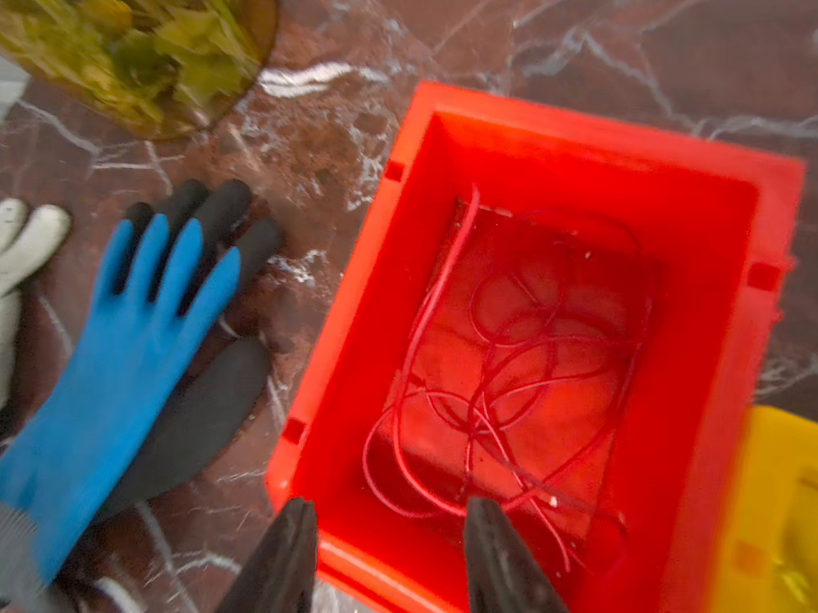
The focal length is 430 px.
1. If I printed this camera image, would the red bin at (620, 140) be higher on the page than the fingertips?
yes
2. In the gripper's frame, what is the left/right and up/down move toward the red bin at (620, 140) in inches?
2.9 right, then 2.4 up
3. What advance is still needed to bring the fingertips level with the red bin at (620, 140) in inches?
3.1
